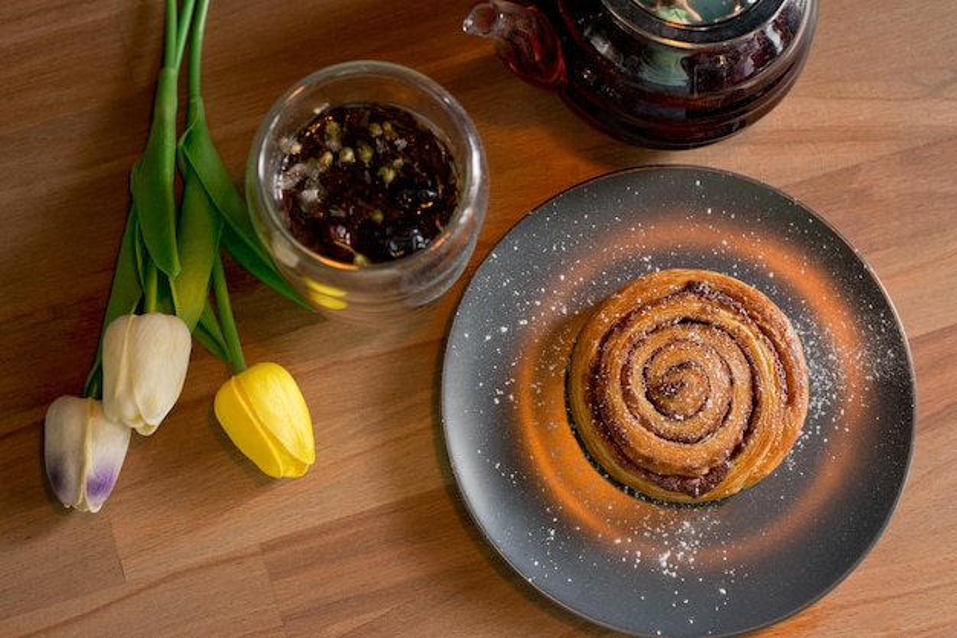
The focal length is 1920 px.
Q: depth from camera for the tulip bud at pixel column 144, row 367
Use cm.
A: It's roughly 81.9 cm from the lens.
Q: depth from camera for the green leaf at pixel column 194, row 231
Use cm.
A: It's roughly 85.3 cm from the lens.
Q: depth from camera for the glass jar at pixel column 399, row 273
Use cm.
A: It's roughly 80.2 cm from the lens.
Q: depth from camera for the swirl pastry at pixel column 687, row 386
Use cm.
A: It's roughly 85.0 cm from the lens.
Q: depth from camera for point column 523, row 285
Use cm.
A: It's roughly 86.8 cm from the lens.
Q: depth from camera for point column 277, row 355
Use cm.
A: It's roughly 87.6 cm from the lens.
